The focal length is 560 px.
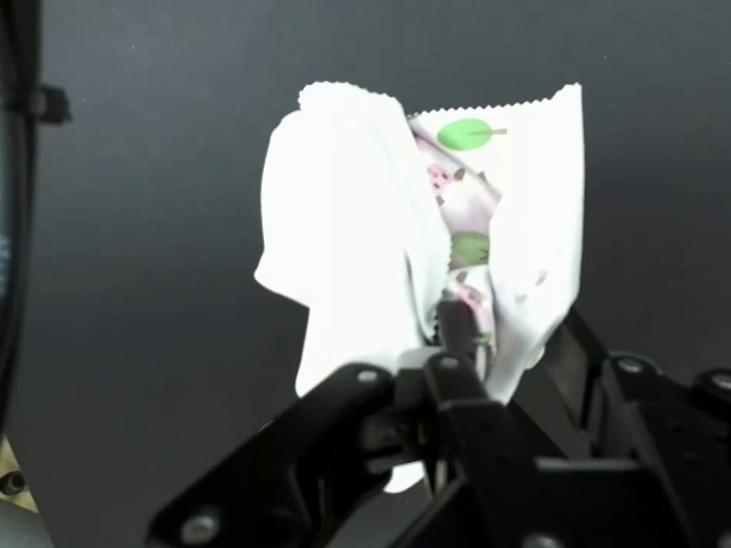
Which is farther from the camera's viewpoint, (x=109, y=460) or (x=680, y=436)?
(x=109, y=460)

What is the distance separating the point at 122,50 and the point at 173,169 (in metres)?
0.095

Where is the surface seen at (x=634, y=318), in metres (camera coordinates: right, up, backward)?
(0.203, -0.034, -0.407)

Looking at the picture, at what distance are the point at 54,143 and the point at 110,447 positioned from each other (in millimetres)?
290

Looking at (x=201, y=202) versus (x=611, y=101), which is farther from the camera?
(x=201, y=202)

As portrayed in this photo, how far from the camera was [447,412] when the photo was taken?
10.0 centimetres

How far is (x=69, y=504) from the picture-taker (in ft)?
1.969

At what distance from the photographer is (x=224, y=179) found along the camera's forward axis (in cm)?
45.5

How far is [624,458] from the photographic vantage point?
10.4 cm

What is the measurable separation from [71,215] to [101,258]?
44mm

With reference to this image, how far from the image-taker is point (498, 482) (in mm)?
81

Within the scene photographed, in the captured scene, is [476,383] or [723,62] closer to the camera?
[476,383]

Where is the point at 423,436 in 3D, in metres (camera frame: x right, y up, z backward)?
(0.013, -0.035, -0.121)

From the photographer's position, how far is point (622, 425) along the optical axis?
104 millimetres

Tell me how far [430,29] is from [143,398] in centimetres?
41.0

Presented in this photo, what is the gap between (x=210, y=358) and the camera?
507 mm

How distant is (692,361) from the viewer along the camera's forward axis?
40.5 centimetres

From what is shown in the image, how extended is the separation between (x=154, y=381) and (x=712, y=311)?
0.472m

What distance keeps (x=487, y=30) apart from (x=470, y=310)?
28.3 centimetres

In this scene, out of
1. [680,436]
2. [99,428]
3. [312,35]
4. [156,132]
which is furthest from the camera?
[99,428]

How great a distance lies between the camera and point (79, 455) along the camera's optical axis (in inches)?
22.75

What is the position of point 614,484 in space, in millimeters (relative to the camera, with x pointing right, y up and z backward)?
(41, -35, -89)

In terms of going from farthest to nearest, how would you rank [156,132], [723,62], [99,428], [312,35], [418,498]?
[99,428] → [418,498] → [156,132] → [312,35] → [723,62]
